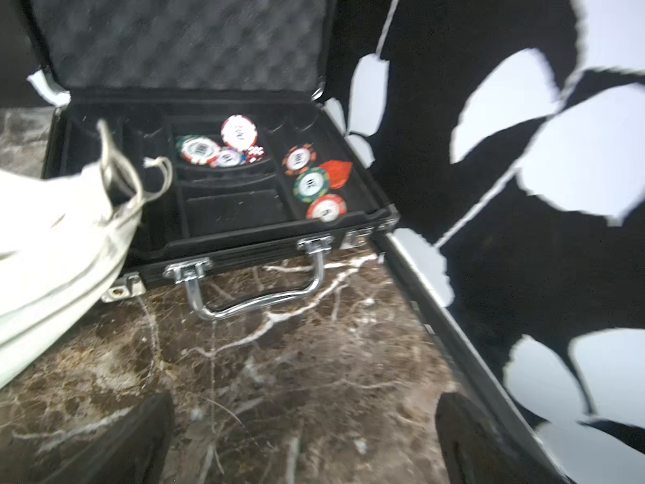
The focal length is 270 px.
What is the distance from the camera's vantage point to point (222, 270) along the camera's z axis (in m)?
0.22

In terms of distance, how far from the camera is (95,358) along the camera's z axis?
0.556ft

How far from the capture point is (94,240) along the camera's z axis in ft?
0.36

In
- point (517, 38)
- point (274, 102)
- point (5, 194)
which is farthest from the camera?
point (274, 102)

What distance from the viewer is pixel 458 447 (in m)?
0.08

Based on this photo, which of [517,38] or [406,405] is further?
[517,38]

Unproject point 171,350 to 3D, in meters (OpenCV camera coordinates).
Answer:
(-0.109, 0.073, 0.185)

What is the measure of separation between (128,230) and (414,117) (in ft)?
1.02

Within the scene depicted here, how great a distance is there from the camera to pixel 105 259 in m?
0.12

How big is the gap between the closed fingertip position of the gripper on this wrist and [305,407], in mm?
110

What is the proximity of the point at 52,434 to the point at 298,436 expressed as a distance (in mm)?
146

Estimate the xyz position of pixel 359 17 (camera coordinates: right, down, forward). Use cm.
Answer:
(4.5, -26.8, 35.8)

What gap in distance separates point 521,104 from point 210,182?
0.926 ft

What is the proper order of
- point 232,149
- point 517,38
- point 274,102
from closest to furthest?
1. point 517,38
2. point 232,149
3. point 274,102

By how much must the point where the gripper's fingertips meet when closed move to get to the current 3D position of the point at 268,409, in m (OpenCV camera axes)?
(-0.031, 0.054, 0.088)

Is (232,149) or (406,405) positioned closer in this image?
(406,405)

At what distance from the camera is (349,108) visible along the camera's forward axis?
1.354 feet

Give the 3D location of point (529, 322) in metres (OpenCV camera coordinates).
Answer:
(0.191, 0.070, 0.266)

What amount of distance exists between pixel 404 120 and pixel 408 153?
0.04 meters

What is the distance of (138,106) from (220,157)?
10.2 centimetres

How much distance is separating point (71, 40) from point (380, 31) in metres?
0.33

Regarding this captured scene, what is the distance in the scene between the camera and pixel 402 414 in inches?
8.02

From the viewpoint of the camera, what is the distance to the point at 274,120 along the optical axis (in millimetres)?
350

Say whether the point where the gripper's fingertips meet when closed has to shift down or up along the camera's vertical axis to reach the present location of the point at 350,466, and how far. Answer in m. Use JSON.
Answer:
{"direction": "down", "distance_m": 0.084}

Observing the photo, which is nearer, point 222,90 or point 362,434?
point 362,434

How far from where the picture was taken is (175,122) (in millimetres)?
298

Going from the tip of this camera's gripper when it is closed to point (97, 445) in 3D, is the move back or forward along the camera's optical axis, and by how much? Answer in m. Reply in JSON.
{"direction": "back", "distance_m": 0.031}
